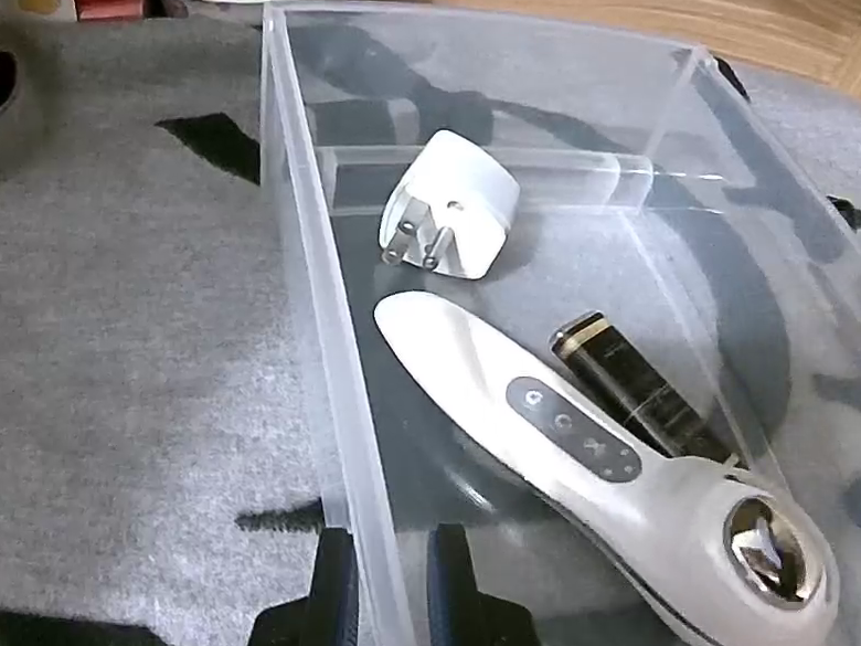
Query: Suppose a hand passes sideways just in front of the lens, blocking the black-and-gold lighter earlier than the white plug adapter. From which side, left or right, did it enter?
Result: right
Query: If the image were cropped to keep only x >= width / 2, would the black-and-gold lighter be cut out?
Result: no
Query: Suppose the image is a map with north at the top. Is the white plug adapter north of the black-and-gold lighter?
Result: yes
